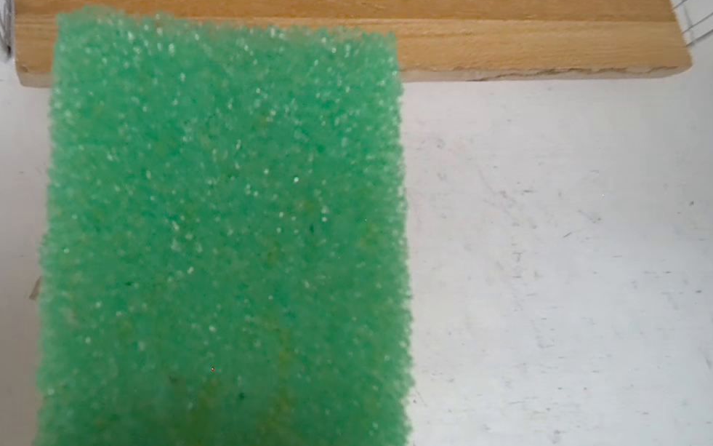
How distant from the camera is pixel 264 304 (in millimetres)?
84

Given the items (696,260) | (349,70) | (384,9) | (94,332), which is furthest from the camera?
(696,260)

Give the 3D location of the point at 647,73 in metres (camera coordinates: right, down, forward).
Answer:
(0.123, -0.062, 0.271)

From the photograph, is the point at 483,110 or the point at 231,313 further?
the point at 483,110

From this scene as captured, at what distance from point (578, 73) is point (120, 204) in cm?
22.7

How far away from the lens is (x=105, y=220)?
7.5 centimetres

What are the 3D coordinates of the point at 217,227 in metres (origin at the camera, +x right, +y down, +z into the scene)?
(-0.024, 0.001, 0.083)

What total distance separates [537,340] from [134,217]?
0.606 feet

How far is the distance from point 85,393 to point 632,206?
0.251 m

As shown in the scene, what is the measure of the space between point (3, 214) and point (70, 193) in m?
0.102

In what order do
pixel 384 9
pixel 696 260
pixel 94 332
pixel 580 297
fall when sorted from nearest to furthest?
pixel 94 332 → pixel 384 9 → pixel 580 297 → pixel 696 260

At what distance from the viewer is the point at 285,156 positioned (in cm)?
9.2

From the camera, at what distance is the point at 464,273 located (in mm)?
217

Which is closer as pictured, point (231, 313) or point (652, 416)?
point (231, 313)

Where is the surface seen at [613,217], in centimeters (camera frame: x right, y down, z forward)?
(10.6, -0.1, 25.6)

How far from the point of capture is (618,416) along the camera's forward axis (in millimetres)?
228

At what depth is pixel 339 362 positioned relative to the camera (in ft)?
0.290

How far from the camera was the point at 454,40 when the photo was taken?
0.226m

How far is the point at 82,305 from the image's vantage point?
0.071 m

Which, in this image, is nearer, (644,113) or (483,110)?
(483,110)

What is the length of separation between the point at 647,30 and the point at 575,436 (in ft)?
0.565

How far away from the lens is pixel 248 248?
0.085m
